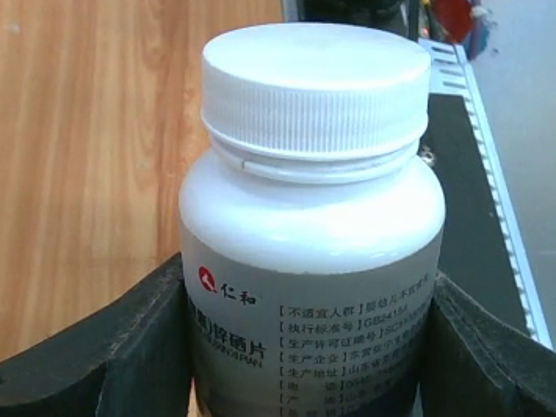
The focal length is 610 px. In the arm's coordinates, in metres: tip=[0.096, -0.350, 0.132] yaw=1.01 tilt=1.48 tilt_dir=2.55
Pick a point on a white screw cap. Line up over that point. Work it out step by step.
White screw cap: pixel (315, 99)
Where the gripper would land: (308, 274)
Offset right in the picture: about -0.018 m
Offset up in the picture: about -0.008 m (measured parallel to the ground, though from here the point appears above the landing spot)
Picture right, in the arm's axes = (cos(yaw), sin(yaw)) = (cos(1.01), sin(1.01)) = (0.532, 0.847)
Picture up, in the arm's axes = (-sin(yaw), cos(yaw)) = (-0.847, 0.532)
Move = offset right * picture right + offset up * picture up = -0.018 * (0.532, 0.847) + (-0.008) * (-0.847, 0.532) = (-0.003, -0.020) m
Goal = tip + move = (0.096, -0.350) + (-0.003, -0.020) = (0.093, -0.370) m
Length of the move = sqrt((-0.003)^2 + (-0.020)^2) = 0.02022 m
Already lined up (within 0.02 m)? 0.02022 >= 0.02, so no
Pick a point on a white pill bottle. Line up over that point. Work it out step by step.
White pill bottle: pixel (314, 209)
Where the gripper would land: (308, 274)
Offset right in the picture: about -0.013 m
Offset up in the picture: about -0.017 m (measured parallel to the ground, though from here the point appears above the landing spot)
Picture right, in the arm's axes = (cos(yaw), sin(yaw)) = (cos(1.01), sin(1.01)) = (0.532, 0.847)
Picture up, in the arm's axes = (-sin(yaw), cos(yaw)) = (-0.847, 0.532)
Move = offset right * picture right + offset up * picture up = -0.013 * (0.532, 0.847) + (-0.017) * (-0.847, 0.532) = (0.007, -0.020) m
Goal = tip + move = (0.096, -0.350) + (0.007, -0.020) = (0.103, -0.370) m
Length of the move = sqrt(0.007^2 + (-0.020)^2) = 0.021 m
Already lined up (within 0.02 m)? 0.021 >= 0.02, so no
